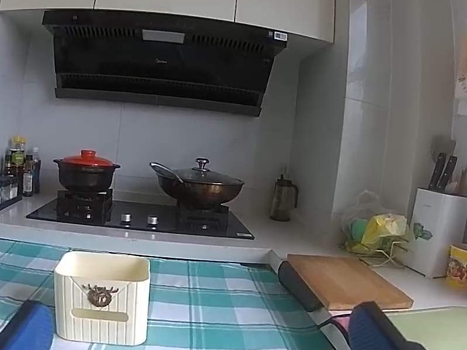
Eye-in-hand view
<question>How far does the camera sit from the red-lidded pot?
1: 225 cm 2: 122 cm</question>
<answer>2</answer>
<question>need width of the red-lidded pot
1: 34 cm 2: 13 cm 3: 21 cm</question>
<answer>3</answer>
